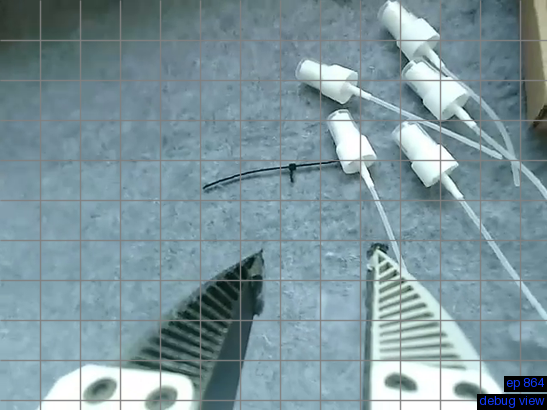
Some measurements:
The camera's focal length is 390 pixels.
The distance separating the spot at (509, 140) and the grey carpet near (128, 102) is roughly 29.6cm.
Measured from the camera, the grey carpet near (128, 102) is 34.3cm away.
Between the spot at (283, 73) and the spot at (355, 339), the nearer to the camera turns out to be the spot at (355, 339).
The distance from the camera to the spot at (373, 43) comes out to 26.8cm.
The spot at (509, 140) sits 22.9cm from the camera.
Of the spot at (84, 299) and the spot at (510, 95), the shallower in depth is the spot at (510, 95).
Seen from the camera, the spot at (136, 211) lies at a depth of 32.4cm.
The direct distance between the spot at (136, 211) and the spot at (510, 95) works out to 28.2cm.
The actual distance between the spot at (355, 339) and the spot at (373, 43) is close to 20.0cm.
